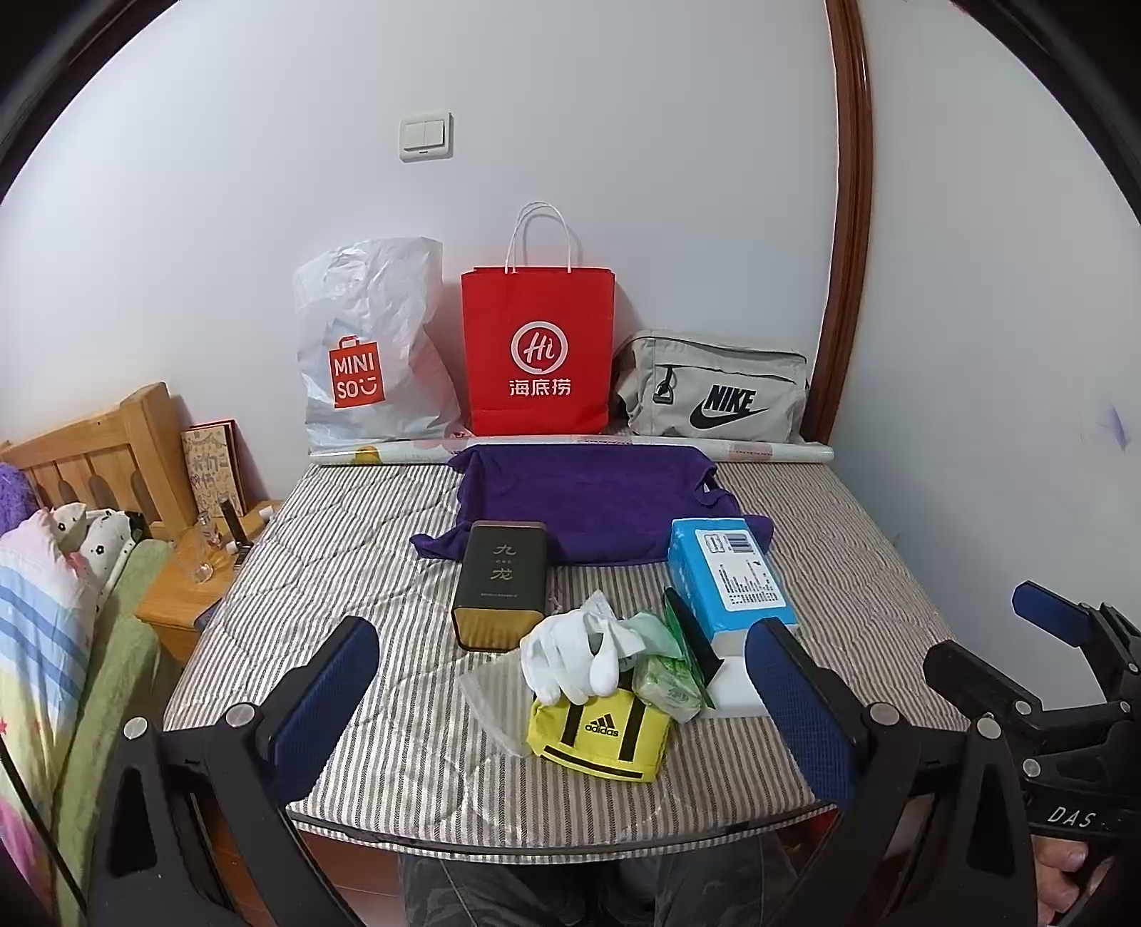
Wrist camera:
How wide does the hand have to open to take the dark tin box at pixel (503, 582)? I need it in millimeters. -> around 79 mm
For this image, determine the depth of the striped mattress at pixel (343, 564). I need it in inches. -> around 18.2 in
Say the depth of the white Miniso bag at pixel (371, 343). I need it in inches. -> around 21.7 in
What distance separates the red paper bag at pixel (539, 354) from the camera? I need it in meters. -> around 0.643 m
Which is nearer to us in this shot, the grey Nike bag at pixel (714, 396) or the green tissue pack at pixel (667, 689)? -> the green tissue pack
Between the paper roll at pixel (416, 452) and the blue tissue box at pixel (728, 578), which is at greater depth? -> the paper roll
